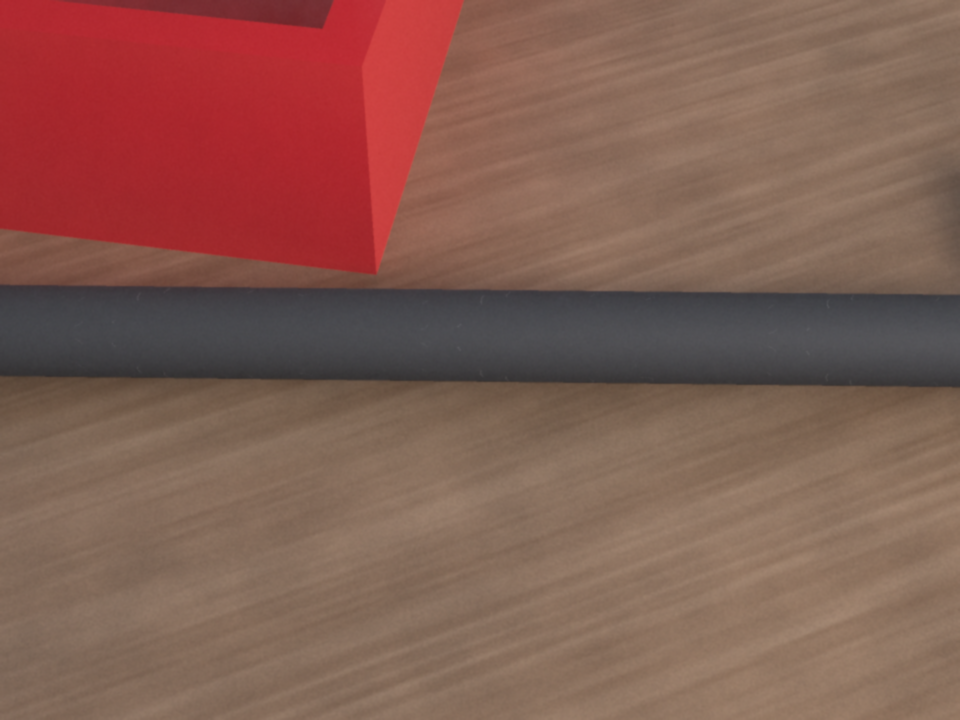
distance camera to the point at (207, 362) (centimeters): 49.1
the point at (850, 138) z-depth (centimeters): 57.4
the point at (477, 328) ↔ the point at (765, 50) distance (centimeters): 17.6
the point at (405, 295) observed depth (centimeters): 49.2
range to the point at (317, 250) (centimeters): 53.1
depth at the point at (765, 50) (centimeters): 60.4
